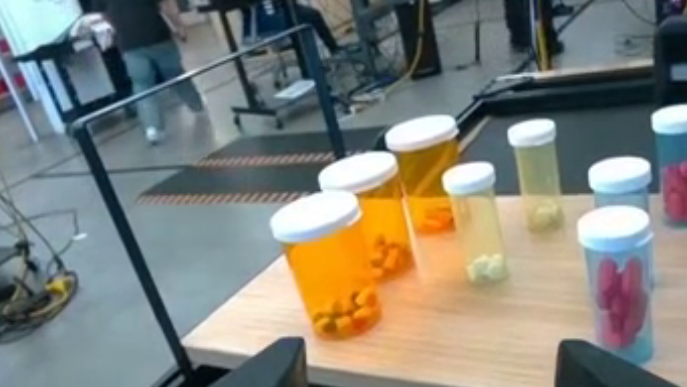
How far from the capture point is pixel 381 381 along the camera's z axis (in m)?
0.371

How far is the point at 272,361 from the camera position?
9.4cm

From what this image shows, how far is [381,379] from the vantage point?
37.1cm

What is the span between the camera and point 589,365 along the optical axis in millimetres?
91

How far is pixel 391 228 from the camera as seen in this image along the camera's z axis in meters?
0.457

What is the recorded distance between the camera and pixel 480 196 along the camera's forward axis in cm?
41.5
